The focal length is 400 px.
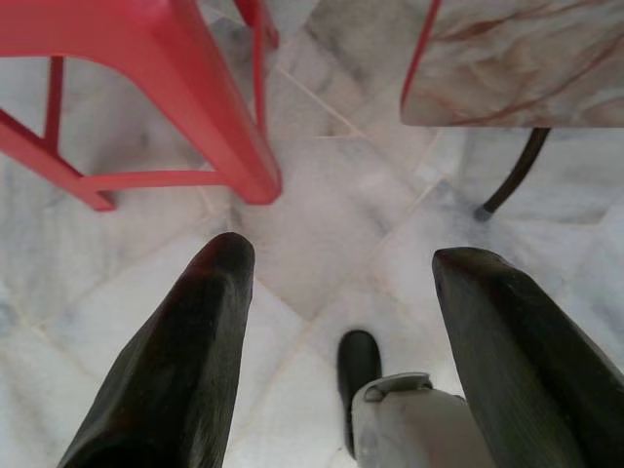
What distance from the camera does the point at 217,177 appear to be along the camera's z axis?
0.556 m

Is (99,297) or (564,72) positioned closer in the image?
(564,72)

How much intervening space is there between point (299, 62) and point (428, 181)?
1.032 ft

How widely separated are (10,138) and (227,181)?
0.256 metres

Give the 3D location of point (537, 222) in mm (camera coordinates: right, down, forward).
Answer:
(372, -20, 658)

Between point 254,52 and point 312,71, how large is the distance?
13.9 cm

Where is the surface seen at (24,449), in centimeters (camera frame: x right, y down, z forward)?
(-46.5, 34.5, 63.4)

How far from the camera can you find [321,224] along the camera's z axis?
2.186 ft

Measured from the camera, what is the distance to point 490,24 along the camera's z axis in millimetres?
265

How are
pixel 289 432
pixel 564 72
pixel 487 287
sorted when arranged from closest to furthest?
1. pixel 487 287
2. pixel 564 72
3. pixel 289 432

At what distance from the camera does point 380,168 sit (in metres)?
0.678

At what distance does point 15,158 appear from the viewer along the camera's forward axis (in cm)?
48.7

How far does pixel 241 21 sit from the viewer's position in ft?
2.369

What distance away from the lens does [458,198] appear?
0.666 meters

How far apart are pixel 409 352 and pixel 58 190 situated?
0.659 meters

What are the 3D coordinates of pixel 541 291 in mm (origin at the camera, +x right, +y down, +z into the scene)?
(42, 11, 74)

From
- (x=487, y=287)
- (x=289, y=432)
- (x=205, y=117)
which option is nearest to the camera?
(x=487, y=287)

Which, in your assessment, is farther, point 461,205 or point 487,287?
point 461,205

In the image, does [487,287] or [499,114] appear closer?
[487,287]

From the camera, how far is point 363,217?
66.6 cm

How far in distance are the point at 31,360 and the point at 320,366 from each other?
0.478 meters

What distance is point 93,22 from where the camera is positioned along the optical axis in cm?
25.1

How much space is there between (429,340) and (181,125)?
0.484 metres
